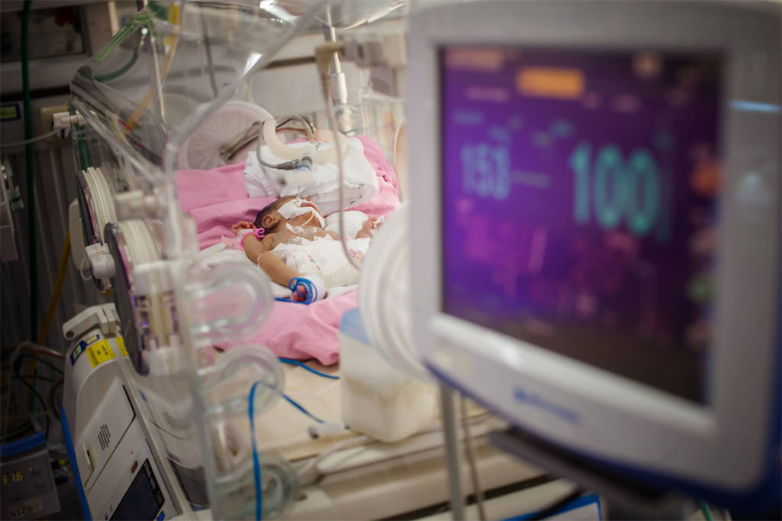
Which is the more faraway one, the blue wire located at (255, 457) or the medical tape on face located at (299, 210)?
Answer:
That would be the medical tape on face.
